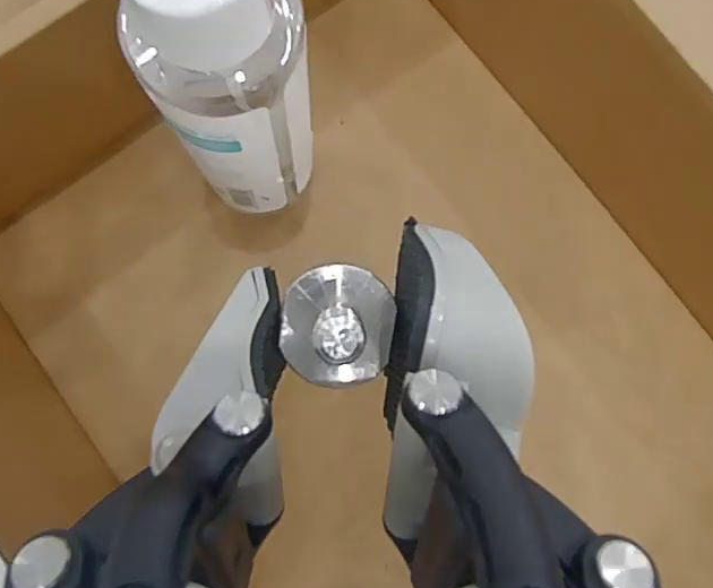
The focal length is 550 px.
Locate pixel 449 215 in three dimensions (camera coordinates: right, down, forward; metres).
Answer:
(0.034, -0.030, 0.206)

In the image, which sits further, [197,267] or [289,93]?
[197,267]

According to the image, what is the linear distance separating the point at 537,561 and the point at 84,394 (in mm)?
173

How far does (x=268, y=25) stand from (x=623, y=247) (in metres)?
0.164

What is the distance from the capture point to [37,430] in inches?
6.50

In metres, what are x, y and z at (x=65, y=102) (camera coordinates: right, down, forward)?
(-0.094, -0.061, 0.168)

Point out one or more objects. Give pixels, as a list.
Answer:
- metal disc [338,347]

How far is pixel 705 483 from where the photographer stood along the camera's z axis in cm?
20.0

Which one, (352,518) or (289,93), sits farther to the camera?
(352,518)

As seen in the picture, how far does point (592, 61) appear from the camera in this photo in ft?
0.563

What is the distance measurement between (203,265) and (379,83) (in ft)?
0.324

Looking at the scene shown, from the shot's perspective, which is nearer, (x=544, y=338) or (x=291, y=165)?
(x=291, y=165)

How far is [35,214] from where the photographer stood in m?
0.200

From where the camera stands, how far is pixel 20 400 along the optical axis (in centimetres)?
16.7

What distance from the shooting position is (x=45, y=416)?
17.3 cm

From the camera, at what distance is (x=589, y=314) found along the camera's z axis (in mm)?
205

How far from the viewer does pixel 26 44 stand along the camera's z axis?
0.141 metres

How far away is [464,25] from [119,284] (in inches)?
6.53
